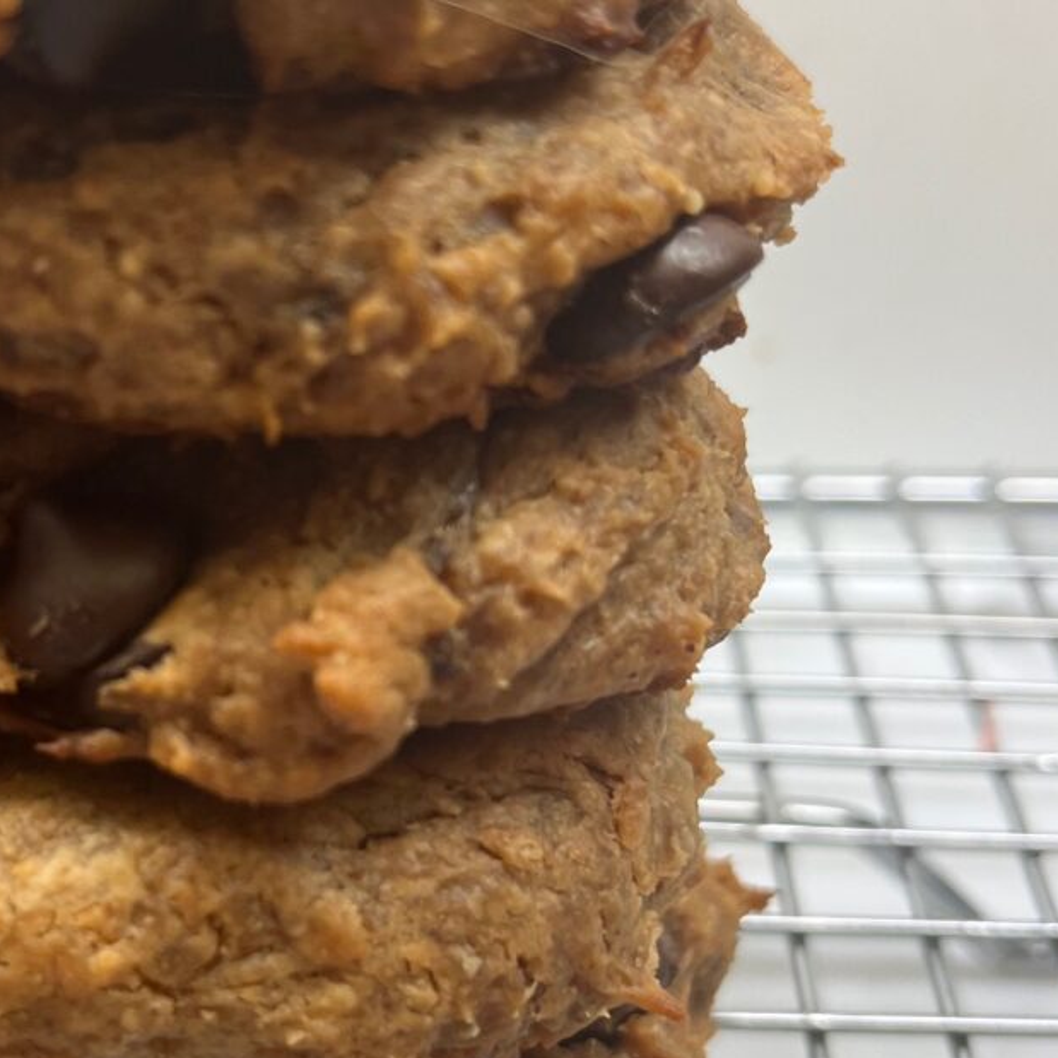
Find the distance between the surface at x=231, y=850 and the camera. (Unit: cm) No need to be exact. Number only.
15

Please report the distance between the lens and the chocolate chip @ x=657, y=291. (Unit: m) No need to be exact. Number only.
0.14

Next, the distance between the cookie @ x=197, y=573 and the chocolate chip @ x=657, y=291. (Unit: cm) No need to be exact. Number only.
3

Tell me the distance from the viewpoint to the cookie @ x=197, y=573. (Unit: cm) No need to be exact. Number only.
14

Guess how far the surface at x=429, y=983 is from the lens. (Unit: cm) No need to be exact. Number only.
15

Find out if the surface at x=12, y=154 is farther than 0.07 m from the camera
yes

